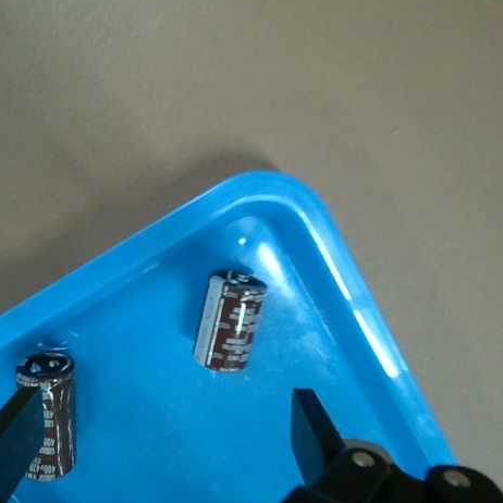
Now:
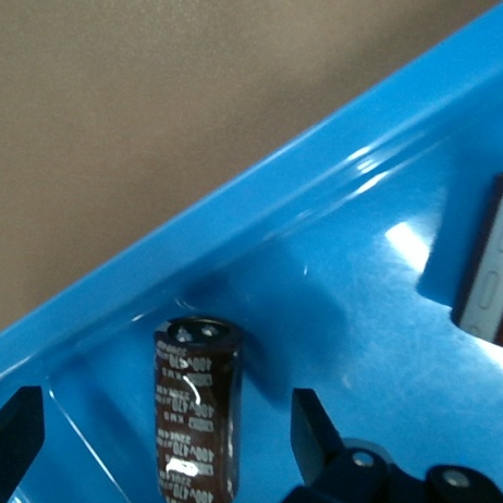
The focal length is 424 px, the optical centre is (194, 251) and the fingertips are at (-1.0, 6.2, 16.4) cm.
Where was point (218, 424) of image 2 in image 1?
[57, 422]
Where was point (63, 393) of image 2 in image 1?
out of view
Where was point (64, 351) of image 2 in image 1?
out of view
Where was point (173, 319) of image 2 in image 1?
[30, 356]
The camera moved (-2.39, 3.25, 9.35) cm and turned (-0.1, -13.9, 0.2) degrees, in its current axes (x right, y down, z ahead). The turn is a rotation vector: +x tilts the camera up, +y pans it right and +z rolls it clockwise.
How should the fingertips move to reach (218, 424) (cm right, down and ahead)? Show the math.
In image 1: (57, 422)
Lens distortion: small
Without the rotation = (57, 422) rotated by (0.1, 13.9, -0.2) degrees = (165, 414)
Disparity in x = 165 - 218 = -53 px
Pixels from centre = 165 - 194 = -29 px
Depth = (focal length × move right - pixels from centre × move ahead) / disparity = (424 × (-2.39) - (-29) × 9.35) / (-53) = (-1013.36 - (-271.15)) / (-53) = -742.21 / (-53) = 14.0 cm
Right of the camera = (x - centre x) × depth / focal length = (218 - 194) × 14.0 / 424 = 0.8 cm
Down from the camera = (y - centre y) × depth / focal length = (424 - 251) × 14.0 / 424 = 5.7 cm
Offset = (right, down, depth) - fingertips = (0.8, 5.7, 14.0) - (-1.0, 6.2, 16.4) = (1.8, -0.5, -2.4) cm
If I closed now, would that point be between the fingertips? yes
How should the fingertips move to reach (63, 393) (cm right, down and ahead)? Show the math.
In image 1: out of view, so can't triangulate
Estimated depth ≈ 17.1 cm
Right of the camera = (x - centre x) × depth / focal length = (63 - 194) × 17.1 / 424 = -5.3 cm
Down from the camera = (y - centre y) × depth / focal length = (393 - 251) × 17.1 / 424 = 5.7 cm
Offset = (right, down, depth) - fingertips = (-5.3, 5.7, 17.1) - (-1.0, 6.2, 16.4) = (-4.3, -0.5, 0.7) cm
If I closed now, would that point be between the fingertips? maybe
